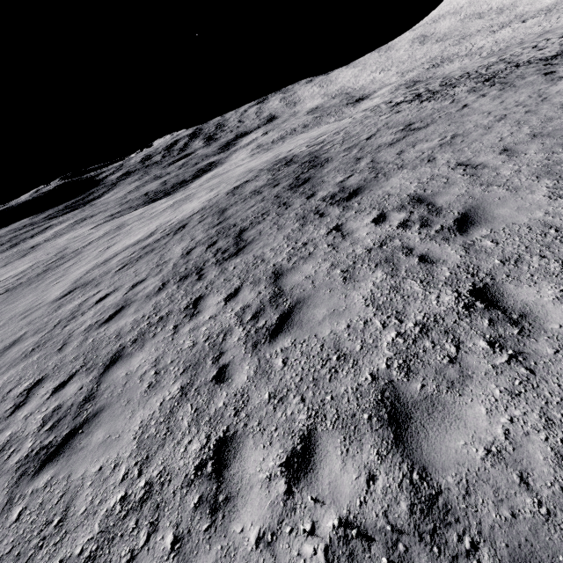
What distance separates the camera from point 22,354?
8180 millimetres

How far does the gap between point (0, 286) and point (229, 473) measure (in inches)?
923

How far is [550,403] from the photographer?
2697 mm

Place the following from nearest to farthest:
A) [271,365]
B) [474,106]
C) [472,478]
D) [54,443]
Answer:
[472,478] → [271,365] → [54,443] → [474,106]

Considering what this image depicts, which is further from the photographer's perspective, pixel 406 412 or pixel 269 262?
pixel 269 262

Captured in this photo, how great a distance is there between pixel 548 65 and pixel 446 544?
22.5m

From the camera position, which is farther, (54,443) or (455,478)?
(54,443)

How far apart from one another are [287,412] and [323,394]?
52 cm

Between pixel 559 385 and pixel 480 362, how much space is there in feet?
2.13

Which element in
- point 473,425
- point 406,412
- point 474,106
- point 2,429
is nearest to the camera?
point 473,425

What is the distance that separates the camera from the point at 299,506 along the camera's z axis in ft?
9.00

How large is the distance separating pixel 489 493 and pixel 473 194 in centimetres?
609

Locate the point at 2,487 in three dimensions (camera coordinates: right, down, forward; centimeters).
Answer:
(-431, 318, 434)

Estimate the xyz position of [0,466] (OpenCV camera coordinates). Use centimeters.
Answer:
(-473, 312, 474)

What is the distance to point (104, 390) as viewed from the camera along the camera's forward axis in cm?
543

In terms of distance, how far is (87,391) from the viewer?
5.61 meters

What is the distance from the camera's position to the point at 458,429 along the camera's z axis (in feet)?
9.15

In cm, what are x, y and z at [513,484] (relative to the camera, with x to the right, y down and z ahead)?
(192, 168, 234)

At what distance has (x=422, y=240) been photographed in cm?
564

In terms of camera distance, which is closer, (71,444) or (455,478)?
(455,478)

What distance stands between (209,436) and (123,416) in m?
1.89

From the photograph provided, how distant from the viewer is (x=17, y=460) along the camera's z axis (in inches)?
186

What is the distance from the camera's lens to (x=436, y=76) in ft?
229
